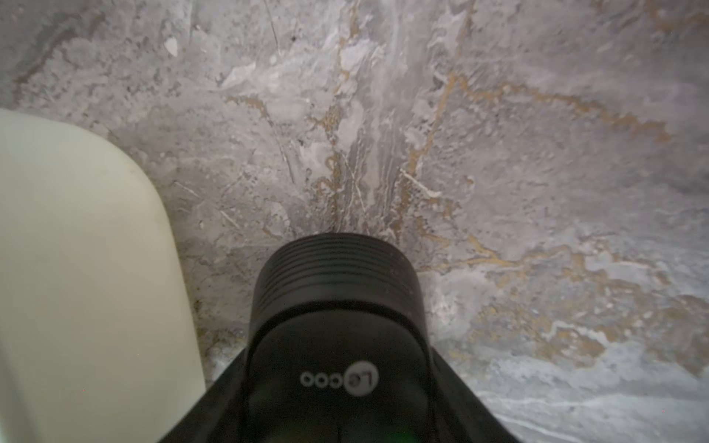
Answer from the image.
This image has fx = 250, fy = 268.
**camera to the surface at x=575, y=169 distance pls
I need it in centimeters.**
It's about 8.8 cm away.

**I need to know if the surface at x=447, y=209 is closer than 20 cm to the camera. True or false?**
True

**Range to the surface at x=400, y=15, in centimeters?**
I'd say 8.4 cm.

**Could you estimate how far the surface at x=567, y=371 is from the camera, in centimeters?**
It's 10.1 cm away.

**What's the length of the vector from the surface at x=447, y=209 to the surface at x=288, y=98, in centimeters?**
Close to 7.1 cm.

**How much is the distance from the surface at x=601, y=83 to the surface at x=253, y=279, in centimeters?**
I'd say 14.3 cm.

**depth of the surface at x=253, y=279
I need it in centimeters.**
10.6 cm.

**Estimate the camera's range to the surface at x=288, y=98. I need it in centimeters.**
I'd say 9.2 cm.

